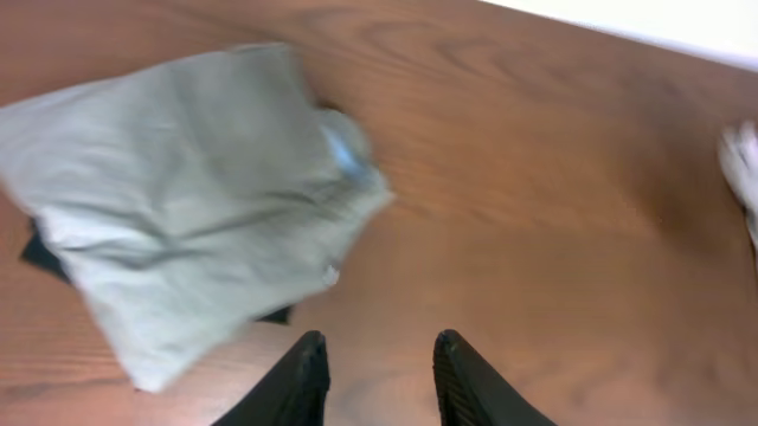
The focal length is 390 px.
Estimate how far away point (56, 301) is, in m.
0.375
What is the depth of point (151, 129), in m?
0.321
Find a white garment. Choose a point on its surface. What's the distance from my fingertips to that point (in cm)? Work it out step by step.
Where the fingertips would meet: at (377, 349), depth: about 9.5 cm
White garment: at (185, 187), depth: about 31.5 cm
Forward = object depth - fingertip depth = 31.5 - 9.5 = 22.0 cm
Right of the fingertips: about -16.0 cm
Down from the fingertips: about -5.5 cm
Straight-line distance = sqrt(forward^2 + right^2 + down^2) = sqrt(22.0^2 + (-16.0)^2 + (-5.5)^2) = 27.8 cm
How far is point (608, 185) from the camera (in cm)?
58.3
